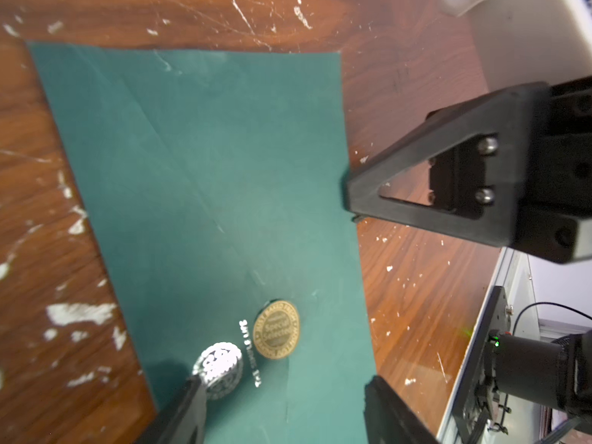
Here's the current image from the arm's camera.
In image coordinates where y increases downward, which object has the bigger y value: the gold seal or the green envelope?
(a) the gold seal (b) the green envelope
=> (a)
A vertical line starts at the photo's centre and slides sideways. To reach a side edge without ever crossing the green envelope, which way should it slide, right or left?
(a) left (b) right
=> (b)
